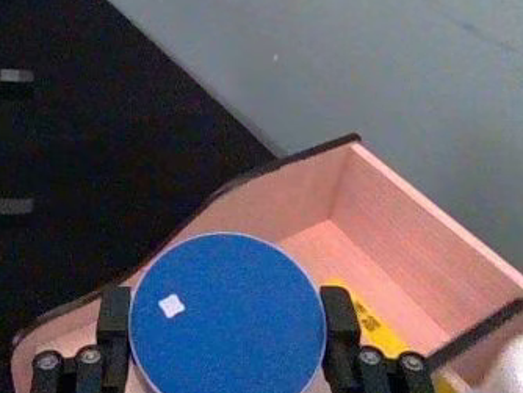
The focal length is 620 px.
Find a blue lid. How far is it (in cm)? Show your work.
Pixel: (226, 312)
Edge pixels: (130, 327), (323, 327)
Size in pixels = 323 - 130 = 193 px
Actual size ≈ 4.7 cm
Distance = focal length × actual size / size in pixels = 620 × 4.7 / 193 = 15.1 cm
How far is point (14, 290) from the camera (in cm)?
39.1
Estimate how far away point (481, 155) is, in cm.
35.9
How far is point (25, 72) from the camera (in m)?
0.337
